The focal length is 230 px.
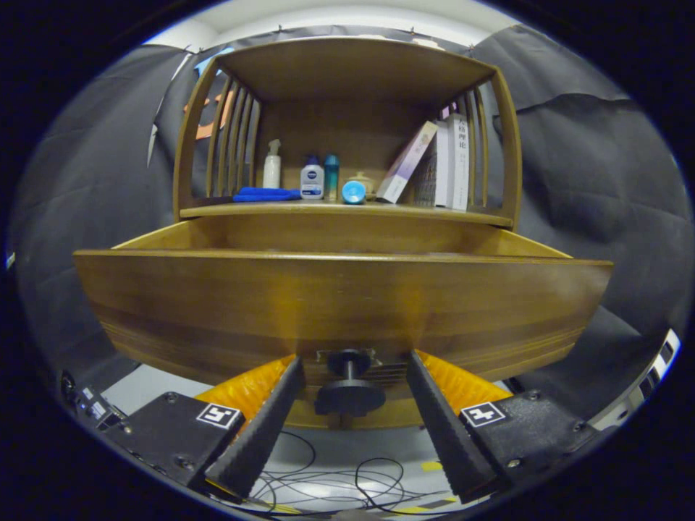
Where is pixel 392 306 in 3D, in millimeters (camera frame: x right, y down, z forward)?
(25, 29, 127)

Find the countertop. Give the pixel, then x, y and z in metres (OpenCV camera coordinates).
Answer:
[435, 212], at (0.121, -0.077, 0.300)

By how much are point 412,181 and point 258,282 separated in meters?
0.623

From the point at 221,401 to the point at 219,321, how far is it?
66 mm

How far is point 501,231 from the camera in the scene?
308 mm

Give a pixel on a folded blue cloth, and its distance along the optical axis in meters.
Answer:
(266,193), 0.474 meters

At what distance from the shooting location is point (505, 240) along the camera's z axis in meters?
0.291

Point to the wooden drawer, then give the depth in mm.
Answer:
[341, 304], 125 mm

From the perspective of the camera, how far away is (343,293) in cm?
12.3

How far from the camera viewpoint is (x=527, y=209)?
2.483 ft

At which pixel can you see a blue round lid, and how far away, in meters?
(354, 191), 0.301 meters

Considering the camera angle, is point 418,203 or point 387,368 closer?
point 387,368

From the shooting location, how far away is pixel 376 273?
0.390ft

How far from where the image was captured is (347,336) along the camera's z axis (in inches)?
5.27

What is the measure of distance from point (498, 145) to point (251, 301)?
1174 millimetres

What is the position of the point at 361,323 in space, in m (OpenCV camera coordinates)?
(0.008, 0.041, 0.130)

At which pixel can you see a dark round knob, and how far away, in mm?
[350,396], 105 mm

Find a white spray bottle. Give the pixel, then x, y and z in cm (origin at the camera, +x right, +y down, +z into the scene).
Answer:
(273, 165), at (-19.7, -28.8, 54.5)

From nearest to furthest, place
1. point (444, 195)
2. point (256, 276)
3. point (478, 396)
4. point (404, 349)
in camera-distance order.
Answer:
point (478, 396), point (256, 276), point (404, 349), point (444, 195)

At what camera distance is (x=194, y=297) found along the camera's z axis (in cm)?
12.2

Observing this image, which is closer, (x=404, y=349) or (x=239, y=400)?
(x=239, y=400)

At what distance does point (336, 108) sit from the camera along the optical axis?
1.774 ft
